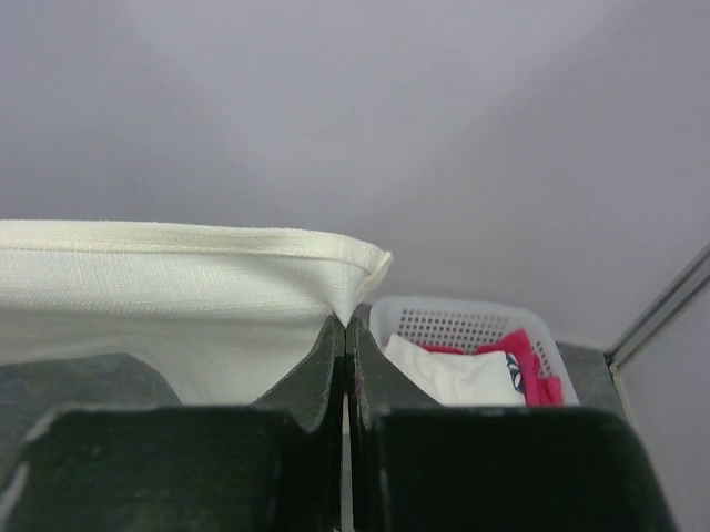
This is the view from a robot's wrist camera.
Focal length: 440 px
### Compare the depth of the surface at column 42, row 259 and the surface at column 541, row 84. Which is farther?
The surface at column 541, row 84

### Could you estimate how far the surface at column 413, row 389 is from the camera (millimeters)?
Approx. 86 mm

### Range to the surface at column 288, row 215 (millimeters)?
Approx. 673 mm

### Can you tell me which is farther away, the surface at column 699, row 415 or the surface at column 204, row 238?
The surface at column 699, row 415

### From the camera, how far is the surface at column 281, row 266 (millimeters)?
Approx. 156 mm

